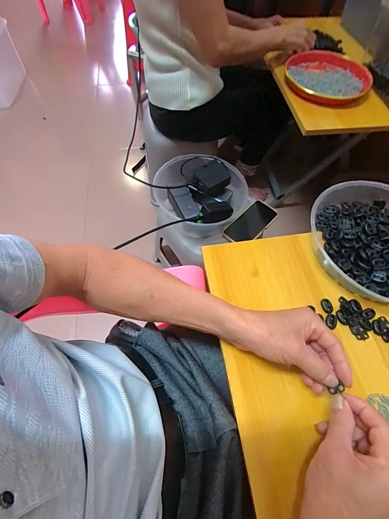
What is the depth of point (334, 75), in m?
0.67
